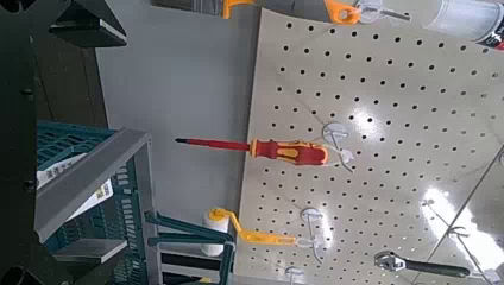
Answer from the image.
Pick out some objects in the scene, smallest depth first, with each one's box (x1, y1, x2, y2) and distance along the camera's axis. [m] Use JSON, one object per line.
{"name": "red and yellow screwdriver", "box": [176, 139, 328, 166], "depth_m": 0.331}
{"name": "teal plastic crate", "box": [37, 121, 147, 285], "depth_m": 0.354}
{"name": "white pegboard hook", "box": [322, 122, 353, 173], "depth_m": 0.407}
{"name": "white cylinder", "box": [201, 211, 229, 256], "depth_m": 0.415}
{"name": "yellow hand tool", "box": [209, 208, 296, 246], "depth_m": 0.416}
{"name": "white pegboard hook", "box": [422, 200, 493, 285], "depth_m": 0.485}
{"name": "white pegboard hook", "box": [301, 208, 323, 264], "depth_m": 0.488}
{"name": "white pegboard hook", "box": [285, 266, 304, 285], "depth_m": 0.569}

